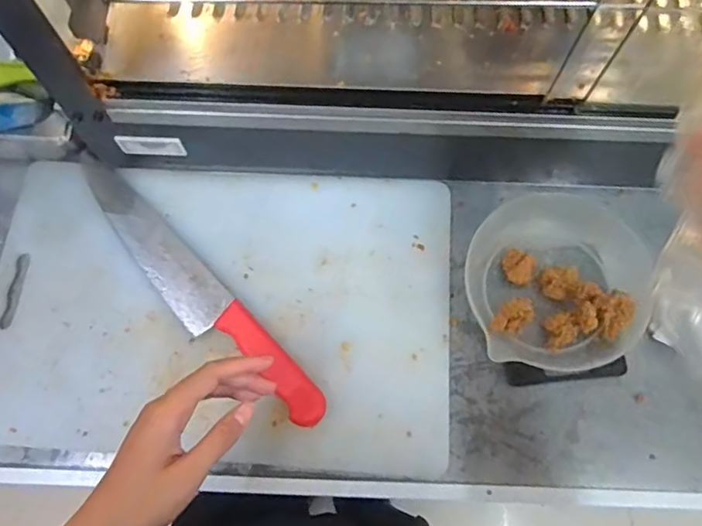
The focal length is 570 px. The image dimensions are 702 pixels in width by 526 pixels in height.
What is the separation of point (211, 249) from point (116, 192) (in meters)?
0.124

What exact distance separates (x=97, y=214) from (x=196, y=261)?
120mm

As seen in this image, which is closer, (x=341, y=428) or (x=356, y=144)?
(x=341, y=428)

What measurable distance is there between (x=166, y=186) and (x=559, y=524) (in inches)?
47.40

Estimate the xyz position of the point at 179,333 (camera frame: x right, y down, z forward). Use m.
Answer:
(-0.159, 0.065, 0.530)

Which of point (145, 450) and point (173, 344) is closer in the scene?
point (145, 450)

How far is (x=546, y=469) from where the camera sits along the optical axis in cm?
49.5

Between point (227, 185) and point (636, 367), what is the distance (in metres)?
0.429

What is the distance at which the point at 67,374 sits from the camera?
1.712 ft

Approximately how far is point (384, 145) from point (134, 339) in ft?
1.021

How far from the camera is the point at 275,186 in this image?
1.948ft

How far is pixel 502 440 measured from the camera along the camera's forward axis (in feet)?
1.652

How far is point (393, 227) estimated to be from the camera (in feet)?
1.868

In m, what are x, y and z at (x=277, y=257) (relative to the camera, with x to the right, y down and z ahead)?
(-0.072, -0.005, 0.563)

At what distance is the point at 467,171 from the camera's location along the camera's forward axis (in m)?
0.582

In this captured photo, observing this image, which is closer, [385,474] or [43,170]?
[385,474]

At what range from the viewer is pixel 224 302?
53.5cm

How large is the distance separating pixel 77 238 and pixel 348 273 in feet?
0.897

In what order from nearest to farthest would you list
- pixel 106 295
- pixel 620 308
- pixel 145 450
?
pixel 145 450 → pixel 620 308 → pixel 106 295

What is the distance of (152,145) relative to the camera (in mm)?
539

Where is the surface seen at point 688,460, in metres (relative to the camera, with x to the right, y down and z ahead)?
(0.290, 0.170, 0.497)

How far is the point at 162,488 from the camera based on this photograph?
33.2 centimetres

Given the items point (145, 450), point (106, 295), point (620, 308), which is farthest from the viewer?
point (106, 295)
